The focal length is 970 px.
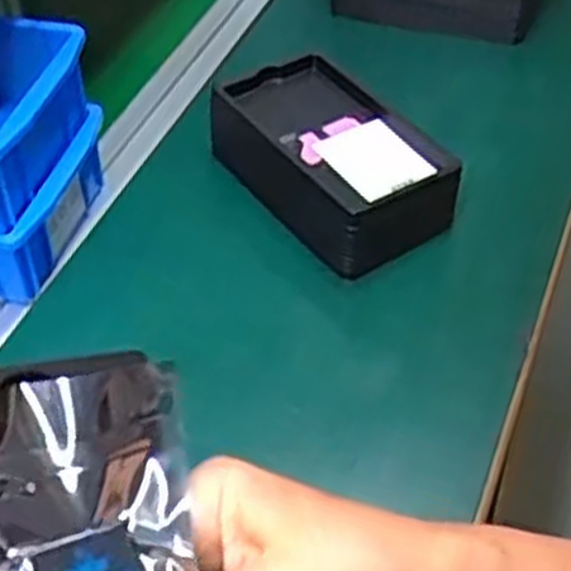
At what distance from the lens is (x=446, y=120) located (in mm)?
953

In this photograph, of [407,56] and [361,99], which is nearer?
[361,99]

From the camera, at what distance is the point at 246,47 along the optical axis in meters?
0.97

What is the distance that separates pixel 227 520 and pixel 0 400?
0.09 meters

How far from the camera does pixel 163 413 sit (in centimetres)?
33.4

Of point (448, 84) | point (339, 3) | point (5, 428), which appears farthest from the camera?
point (448, 84)

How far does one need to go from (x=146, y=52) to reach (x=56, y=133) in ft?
1.91

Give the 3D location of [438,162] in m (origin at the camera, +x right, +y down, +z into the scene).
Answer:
(0.098, -0.078, 0.618)

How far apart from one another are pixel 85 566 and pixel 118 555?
0.01m

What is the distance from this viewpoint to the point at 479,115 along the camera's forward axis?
0.94 meters

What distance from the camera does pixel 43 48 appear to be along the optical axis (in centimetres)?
61.4

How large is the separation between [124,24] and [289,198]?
23.34 inches

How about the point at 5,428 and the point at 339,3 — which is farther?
the point at 339,3

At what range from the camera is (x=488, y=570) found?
1.102ft

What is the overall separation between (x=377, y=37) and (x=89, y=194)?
1.028 ft

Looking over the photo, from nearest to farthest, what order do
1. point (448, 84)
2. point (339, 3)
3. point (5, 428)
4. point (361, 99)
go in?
point (5, 428) < point (361, 99) < point (339, 3) < point (448, 84)

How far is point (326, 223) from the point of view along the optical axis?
60.3cm

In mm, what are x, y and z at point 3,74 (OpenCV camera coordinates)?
(-186, -139, 638)

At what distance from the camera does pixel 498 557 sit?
340 millimetres

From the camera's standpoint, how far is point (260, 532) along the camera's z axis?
1.067 ft

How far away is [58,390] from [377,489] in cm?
44.8

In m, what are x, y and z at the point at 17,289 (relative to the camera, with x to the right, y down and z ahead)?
(-0.166, 0.002, 0.598)

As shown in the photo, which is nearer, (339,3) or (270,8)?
(339,3)
